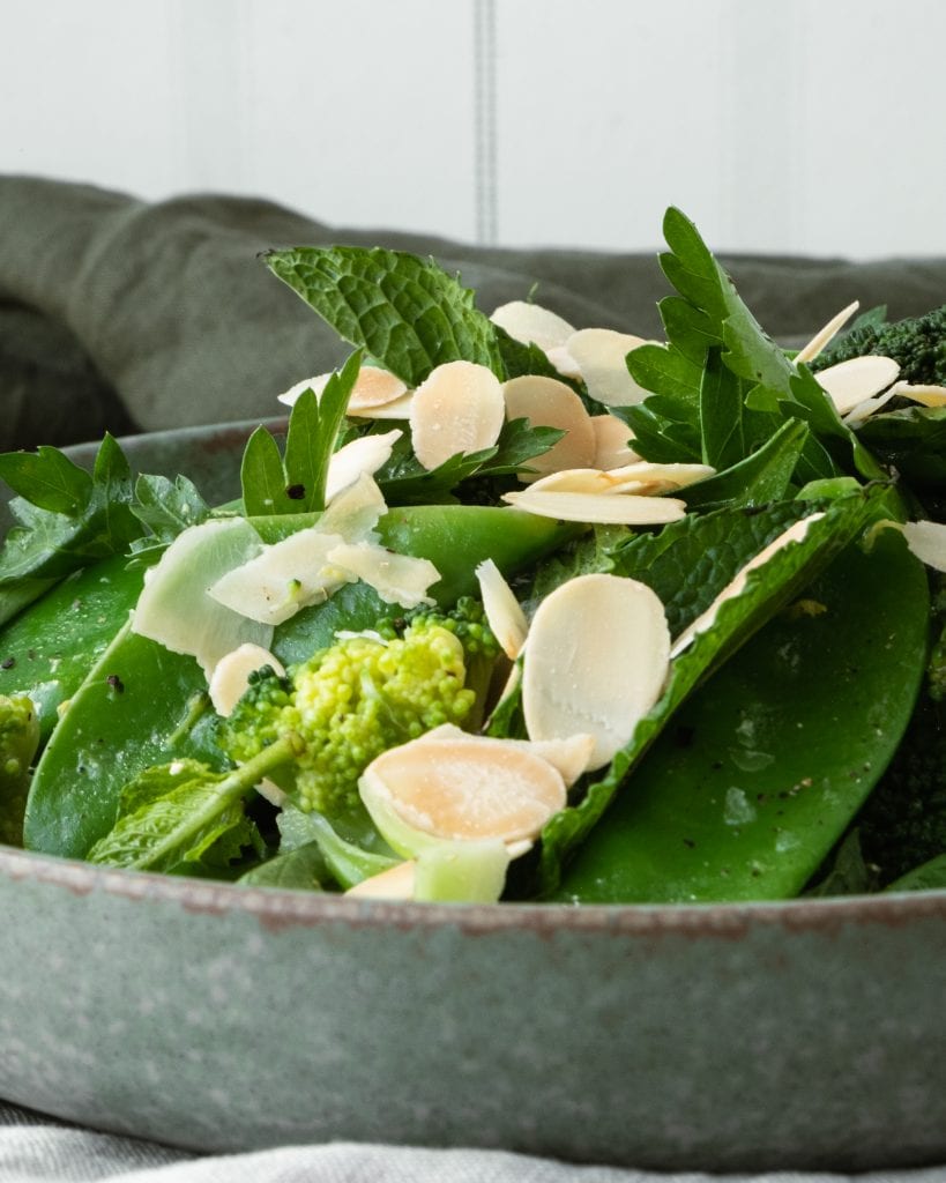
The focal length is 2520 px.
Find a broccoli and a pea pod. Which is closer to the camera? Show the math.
Broccoli: pixel (362, 704), depth ~ 24.8 cm
Pea pod: pixel (171, 685), depth ~ 27.3 cm
Comparison: 24.8 < 27.3
Closer: broccoli
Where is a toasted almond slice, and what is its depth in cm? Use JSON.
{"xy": [462, 789], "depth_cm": 23.7}
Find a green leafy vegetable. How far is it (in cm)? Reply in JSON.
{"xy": [392, 307], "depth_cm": 30.8}
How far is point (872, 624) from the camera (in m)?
0.25
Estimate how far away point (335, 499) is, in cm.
27.4
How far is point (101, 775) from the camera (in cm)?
26.8
